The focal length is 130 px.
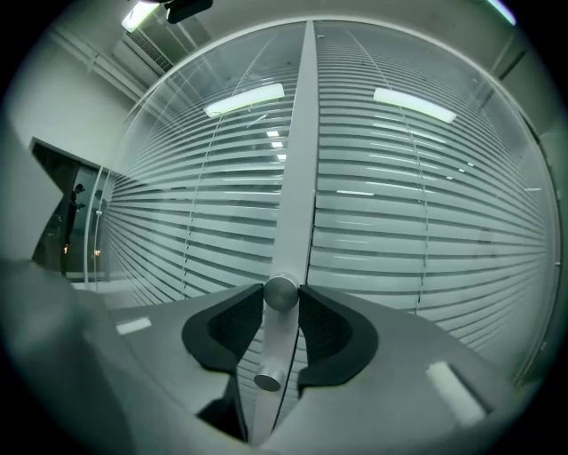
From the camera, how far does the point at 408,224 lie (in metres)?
0.119

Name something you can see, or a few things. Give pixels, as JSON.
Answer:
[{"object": "grey window post", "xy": [297, 160]}, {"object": "round metal knob", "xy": [280, 291]}]
